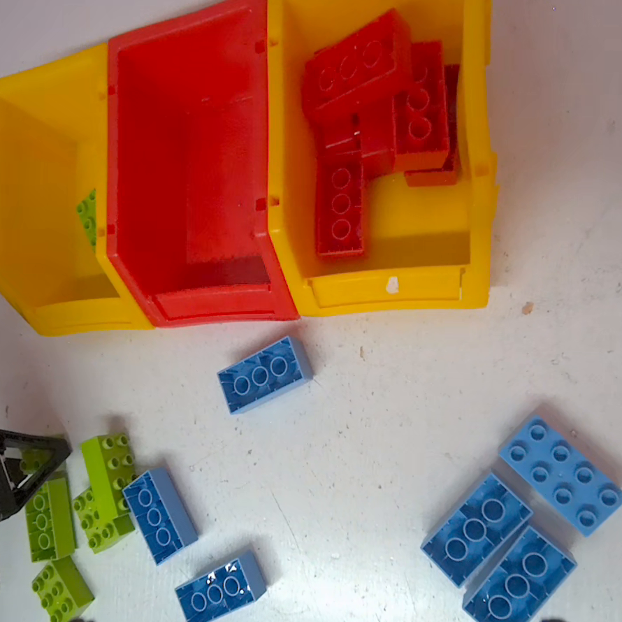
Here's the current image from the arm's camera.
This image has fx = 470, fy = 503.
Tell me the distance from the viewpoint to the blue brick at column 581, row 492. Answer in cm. Roughly 26.7cm
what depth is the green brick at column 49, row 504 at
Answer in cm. Roughly 41.2cm
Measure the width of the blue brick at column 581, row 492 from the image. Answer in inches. Roughly 1.2in
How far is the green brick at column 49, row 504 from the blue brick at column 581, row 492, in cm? Roughly 41.0cm
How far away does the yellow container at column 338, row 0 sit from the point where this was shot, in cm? Roughly 27.5cm
